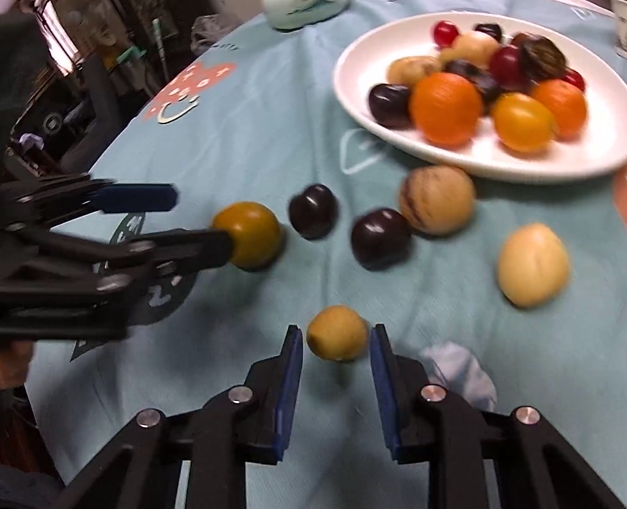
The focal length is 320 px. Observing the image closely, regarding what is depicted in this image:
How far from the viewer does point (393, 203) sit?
183mm

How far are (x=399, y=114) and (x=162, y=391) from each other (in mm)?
233

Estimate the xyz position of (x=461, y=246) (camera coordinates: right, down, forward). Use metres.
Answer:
(0.078, -0.005, 0.155)

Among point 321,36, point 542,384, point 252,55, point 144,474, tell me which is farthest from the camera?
point 252,55

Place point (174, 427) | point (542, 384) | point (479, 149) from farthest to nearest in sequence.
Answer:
point (479, 149) → point (542, 384) → point (174, 427)

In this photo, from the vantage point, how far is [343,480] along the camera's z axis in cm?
11.7

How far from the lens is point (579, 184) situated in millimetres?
143

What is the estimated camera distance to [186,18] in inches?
44.34

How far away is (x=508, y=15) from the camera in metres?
0.272

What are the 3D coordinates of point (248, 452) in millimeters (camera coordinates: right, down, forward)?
(-17, 48, 64)

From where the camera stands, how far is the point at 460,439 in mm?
56

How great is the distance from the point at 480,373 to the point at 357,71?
0.797ft

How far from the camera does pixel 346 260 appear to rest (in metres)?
0.174

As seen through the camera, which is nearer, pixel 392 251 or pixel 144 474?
pixel 144 474

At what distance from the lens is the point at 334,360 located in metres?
0.135

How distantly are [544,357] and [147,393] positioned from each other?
0.227 metres

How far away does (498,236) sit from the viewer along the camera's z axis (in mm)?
149

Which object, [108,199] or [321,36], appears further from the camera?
[321,36]

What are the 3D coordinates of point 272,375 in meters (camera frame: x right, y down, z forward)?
(-0.013, 0.036, 0.090)

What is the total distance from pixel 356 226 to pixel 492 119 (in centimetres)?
11.2

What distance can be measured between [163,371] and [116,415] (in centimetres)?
5.9

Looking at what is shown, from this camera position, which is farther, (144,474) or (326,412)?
(326,412)
